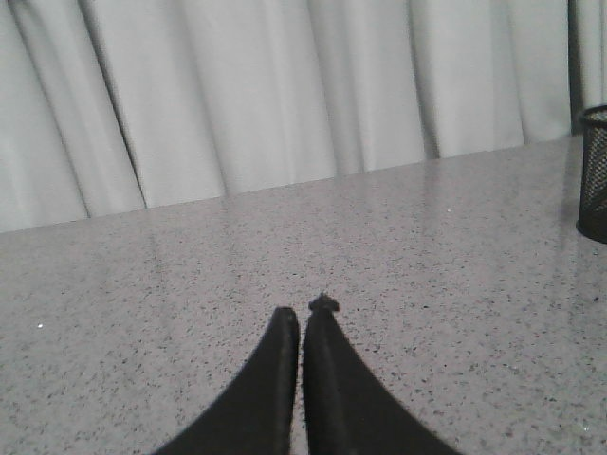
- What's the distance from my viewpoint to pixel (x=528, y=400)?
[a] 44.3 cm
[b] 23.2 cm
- [b] 23.2 cm
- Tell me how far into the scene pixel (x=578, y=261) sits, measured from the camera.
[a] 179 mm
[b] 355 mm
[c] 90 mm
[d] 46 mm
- [b] 355 mm
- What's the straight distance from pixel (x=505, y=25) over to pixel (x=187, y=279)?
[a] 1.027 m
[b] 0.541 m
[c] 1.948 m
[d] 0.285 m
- [b] 0.541 m
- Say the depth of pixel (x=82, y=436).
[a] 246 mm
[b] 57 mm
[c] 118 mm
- [a] 246 mm
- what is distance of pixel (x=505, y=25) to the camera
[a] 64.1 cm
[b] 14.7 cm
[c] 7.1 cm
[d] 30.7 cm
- [a] 64.1 cm
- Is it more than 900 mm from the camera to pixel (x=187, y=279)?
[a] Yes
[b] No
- [b] No
